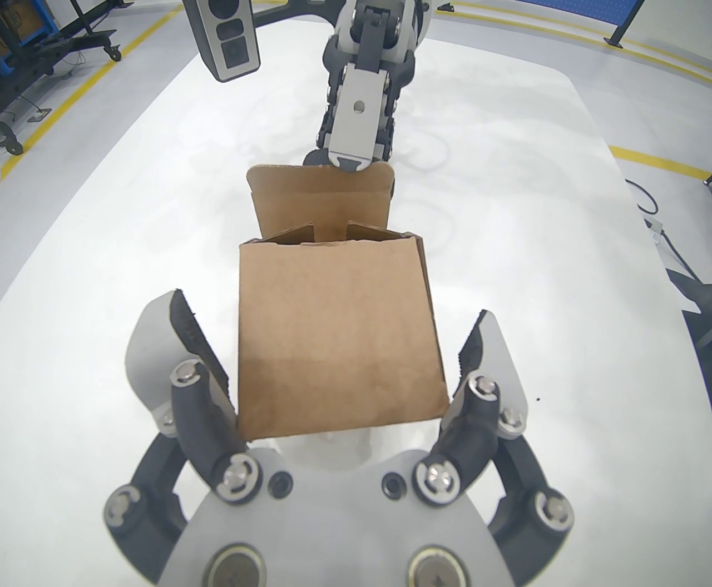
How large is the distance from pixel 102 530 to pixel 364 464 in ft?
0.513

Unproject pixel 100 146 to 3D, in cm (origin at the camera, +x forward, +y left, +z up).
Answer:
(121.4, 117.4, 74.7)

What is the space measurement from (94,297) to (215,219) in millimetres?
113

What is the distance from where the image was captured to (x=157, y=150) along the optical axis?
0.895 feet

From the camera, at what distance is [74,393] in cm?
16.6

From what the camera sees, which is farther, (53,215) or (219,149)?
(53,215)

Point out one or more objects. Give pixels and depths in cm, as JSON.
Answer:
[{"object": "carton", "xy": [334, 333], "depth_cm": 11.0}]

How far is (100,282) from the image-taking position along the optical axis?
20.4cm

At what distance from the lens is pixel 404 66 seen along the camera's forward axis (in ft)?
0.427

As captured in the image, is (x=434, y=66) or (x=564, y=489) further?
(x=434, y=66)

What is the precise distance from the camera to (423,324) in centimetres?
11.7

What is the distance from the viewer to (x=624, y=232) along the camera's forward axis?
0.262 meters

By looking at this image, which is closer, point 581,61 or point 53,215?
point 53,215

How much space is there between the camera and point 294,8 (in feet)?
0.557

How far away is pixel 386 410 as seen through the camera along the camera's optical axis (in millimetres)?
105

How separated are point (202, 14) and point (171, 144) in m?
0.182

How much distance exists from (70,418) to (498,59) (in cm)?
70.8

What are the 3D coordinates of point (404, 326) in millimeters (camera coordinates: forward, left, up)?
(116, -28, -12)
